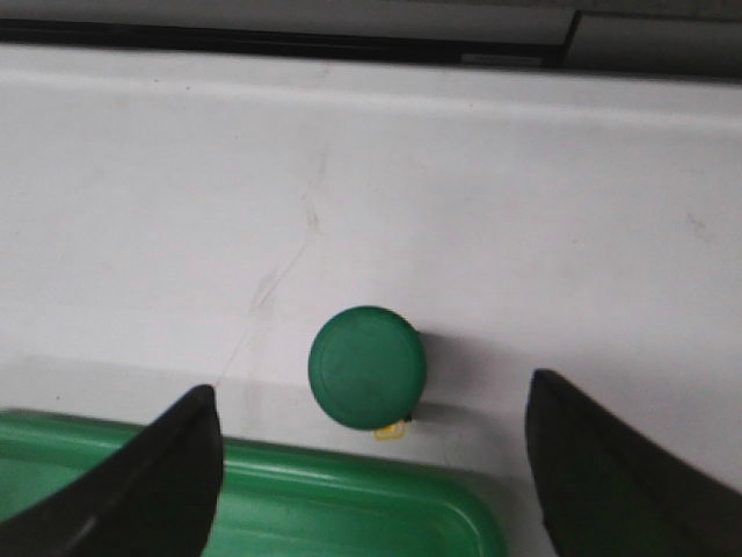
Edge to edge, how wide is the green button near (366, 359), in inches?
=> about 1.5 in
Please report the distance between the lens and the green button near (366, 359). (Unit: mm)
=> about 186 mm
